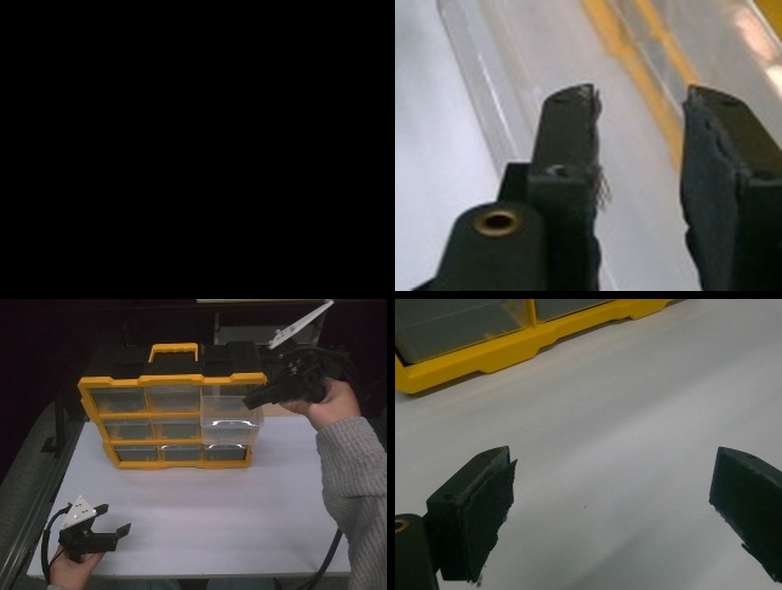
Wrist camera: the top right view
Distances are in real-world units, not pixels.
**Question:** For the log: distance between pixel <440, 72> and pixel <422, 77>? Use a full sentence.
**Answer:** A straight line from pixel <440, 72> to pixel <422, 77> would be 1.6 cm long.

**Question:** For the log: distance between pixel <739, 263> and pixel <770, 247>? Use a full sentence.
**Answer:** A straight line from pixel <739, 263> to pixel <770, 247> would be 0.5 cm long.

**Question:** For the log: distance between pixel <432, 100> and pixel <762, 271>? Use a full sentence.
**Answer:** A straight line from pixel <432, 100> to pixel <762, 271> would be 43.4 cm long.

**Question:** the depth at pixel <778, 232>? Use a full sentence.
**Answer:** From the viewpoint of this photo, pixel <778, 232> is 7.6 cm away.

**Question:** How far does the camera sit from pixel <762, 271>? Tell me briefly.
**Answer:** From the lens, pixel <762, 271> is about 7.8 cm away.

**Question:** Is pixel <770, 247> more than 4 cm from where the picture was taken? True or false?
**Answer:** true

